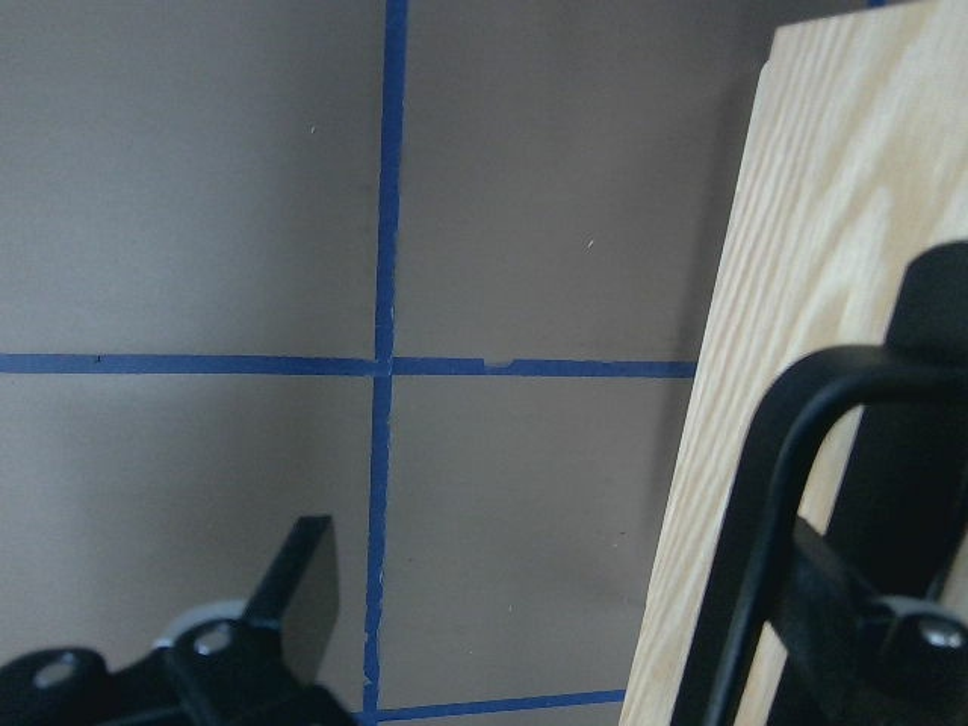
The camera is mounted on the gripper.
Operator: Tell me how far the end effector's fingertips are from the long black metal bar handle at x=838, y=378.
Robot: Looks like 2.7 inches.
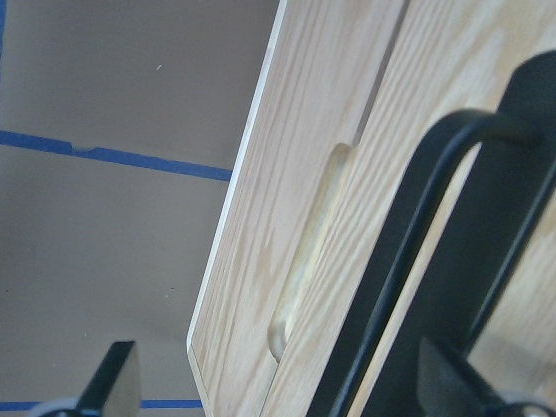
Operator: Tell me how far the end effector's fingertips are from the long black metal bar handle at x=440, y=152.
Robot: Looks like 3.2 inches.
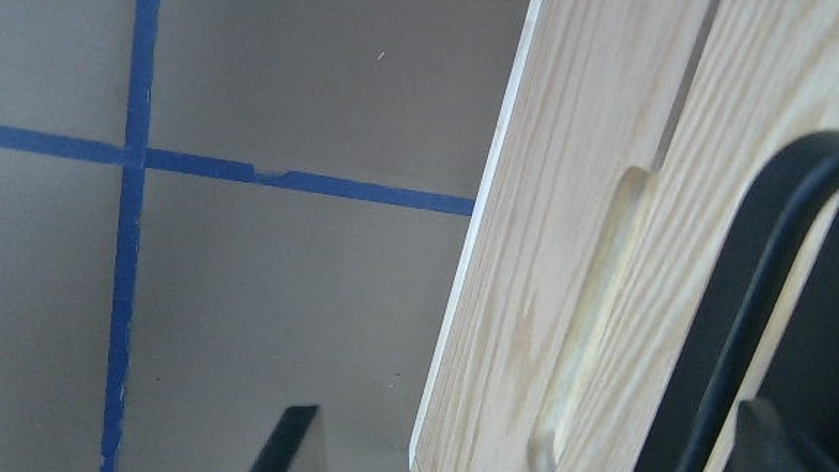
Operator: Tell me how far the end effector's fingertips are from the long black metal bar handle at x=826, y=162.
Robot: Looks like 3.3 inches.
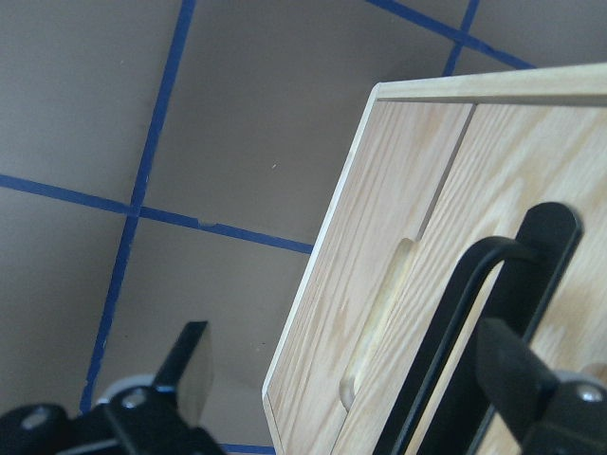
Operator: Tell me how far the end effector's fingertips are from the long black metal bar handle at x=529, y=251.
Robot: Looks like 3.5 inches.
